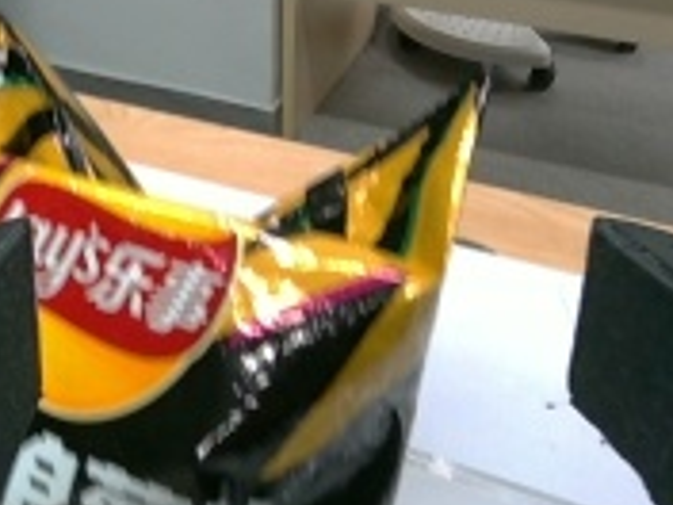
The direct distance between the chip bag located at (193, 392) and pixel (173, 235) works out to 0.029 meters.
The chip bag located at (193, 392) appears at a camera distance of 0.145 meters.
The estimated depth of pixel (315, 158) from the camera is 0.536 meters.
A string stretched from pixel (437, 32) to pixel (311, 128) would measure 0.401 meters.
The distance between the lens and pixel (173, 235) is 0.153 meters.
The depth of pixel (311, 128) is 1.744 meters.
